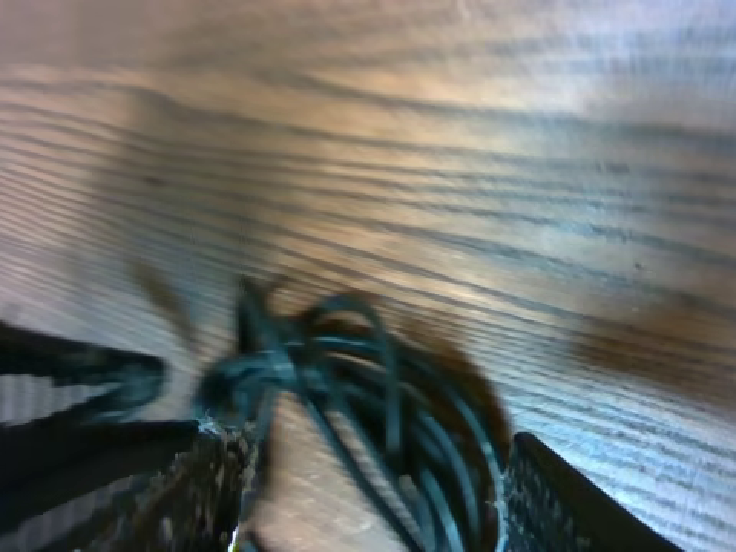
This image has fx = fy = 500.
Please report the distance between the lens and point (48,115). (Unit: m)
0.201 metres
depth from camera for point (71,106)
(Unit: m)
0.192 metres
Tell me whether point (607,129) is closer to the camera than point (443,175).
Yes
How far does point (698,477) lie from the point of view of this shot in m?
0.104 metres
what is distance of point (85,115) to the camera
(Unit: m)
0.189 metres
